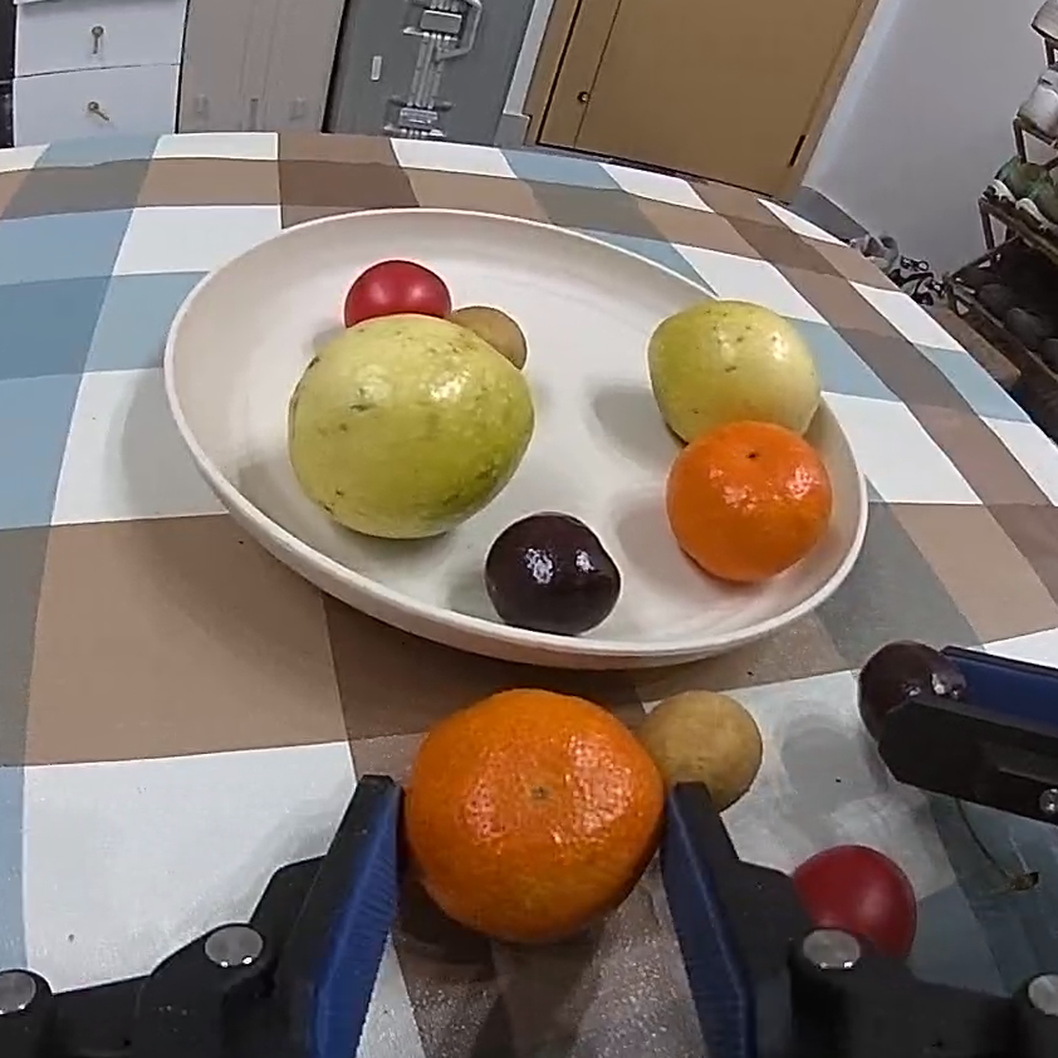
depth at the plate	26.9 cm
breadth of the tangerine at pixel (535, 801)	3.9 cm
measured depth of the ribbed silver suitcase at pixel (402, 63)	131.3 cm
